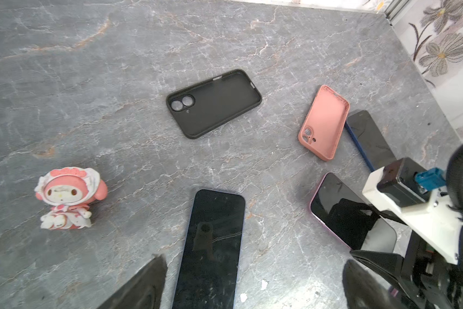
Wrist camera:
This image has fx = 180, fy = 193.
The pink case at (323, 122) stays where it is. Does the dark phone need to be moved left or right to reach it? Right.
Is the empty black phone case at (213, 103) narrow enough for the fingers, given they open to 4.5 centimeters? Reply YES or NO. NO.
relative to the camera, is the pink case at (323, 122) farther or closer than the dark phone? Farther.
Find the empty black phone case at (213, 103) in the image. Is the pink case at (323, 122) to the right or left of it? Right.
